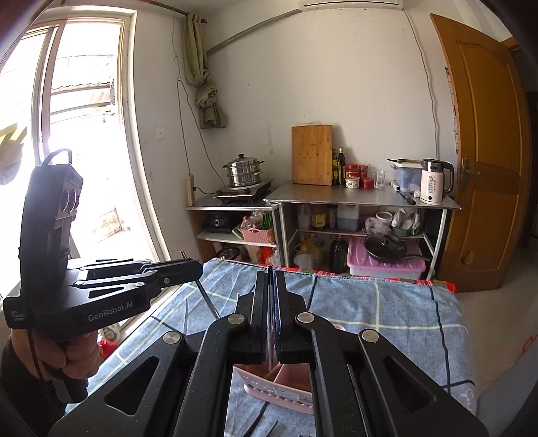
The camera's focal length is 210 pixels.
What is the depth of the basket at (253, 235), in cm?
146.3
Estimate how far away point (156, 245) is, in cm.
135.4
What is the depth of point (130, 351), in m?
0.34
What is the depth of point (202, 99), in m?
1.40
